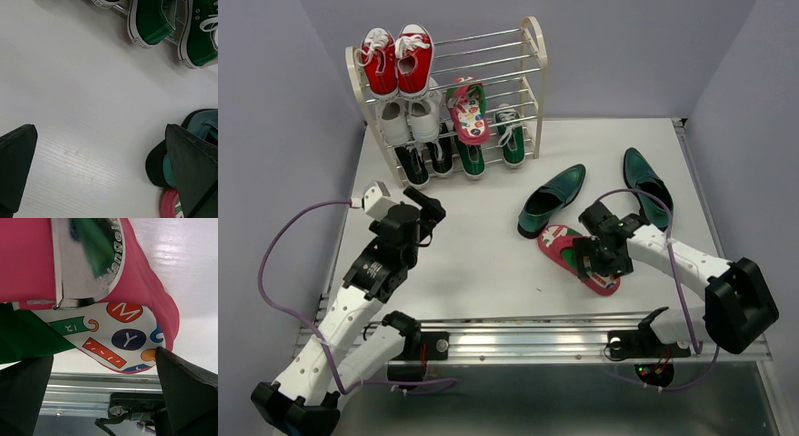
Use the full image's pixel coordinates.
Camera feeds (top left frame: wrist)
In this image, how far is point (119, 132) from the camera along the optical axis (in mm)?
417

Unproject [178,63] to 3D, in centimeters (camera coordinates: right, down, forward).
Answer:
(15.6, -10.2, 52.7)

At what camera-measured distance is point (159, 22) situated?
37.5 cm

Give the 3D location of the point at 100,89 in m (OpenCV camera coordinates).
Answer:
(-0.014, -0.034, 0.404)

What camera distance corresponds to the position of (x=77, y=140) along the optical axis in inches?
14.61

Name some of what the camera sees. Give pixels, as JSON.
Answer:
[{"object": "loafer", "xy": [205, 136]}]

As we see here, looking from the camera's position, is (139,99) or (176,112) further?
(176,112)

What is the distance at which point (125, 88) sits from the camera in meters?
0.435

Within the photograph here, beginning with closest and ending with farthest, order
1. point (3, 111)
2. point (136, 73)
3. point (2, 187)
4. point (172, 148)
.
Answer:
point (2, 187) < point (172, 148) < point (3, 111) < point (136, 73)

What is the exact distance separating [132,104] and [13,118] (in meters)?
0.209

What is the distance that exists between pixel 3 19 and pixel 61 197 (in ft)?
0.873

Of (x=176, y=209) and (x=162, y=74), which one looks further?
(x=162, y=74)

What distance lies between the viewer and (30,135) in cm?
14.2

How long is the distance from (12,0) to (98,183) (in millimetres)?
304

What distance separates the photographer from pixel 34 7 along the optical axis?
0.354 meters

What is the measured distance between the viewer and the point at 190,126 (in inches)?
18.91

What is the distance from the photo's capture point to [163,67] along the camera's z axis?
0.498m

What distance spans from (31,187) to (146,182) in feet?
0.687
